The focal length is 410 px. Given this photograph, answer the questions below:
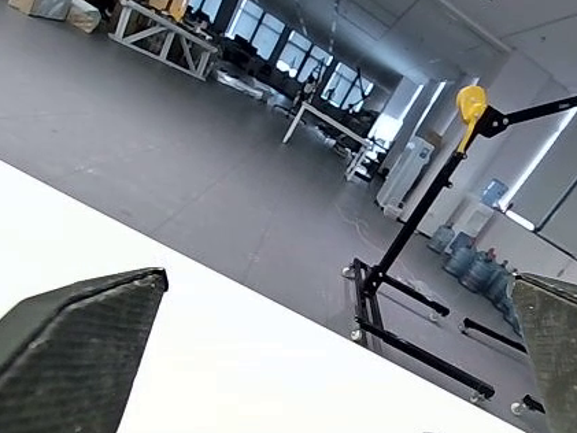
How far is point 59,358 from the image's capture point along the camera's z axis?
0.067 m

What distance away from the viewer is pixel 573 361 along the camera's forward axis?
65 millimetres

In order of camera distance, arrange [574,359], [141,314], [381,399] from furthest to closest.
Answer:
[381,399] > [141,314] > [574,359]

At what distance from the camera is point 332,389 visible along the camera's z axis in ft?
1.339

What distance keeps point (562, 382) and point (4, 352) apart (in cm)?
8.8

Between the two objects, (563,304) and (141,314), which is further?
(141,314)

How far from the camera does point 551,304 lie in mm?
74

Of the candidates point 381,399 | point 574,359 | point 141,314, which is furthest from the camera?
point 381,399

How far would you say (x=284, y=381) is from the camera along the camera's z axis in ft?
1.266

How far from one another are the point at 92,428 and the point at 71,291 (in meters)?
0.023

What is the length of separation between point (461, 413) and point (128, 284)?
0.521 meters

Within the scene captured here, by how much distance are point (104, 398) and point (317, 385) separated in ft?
1.172

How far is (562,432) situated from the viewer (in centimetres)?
6.6

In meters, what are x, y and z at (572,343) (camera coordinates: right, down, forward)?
(0.050, 0.022, 0.066)

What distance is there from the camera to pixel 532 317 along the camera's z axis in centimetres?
8.1

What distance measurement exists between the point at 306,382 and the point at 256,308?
0.362ft

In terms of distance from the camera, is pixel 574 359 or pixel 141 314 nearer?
pixel 574 359

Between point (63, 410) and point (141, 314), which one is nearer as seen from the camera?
point (63, 410)

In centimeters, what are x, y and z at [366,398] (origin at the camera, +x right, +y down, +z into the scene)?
(8.2, 19.2, 41.9)

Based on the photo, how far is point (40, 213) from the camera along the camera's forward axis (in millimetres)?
446

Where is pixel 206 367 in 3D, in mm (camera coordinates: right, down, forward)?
(-68, 128, 356)

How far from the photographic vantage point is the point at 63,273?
0.384 m

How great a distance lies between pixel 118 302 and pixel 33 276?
0.329m
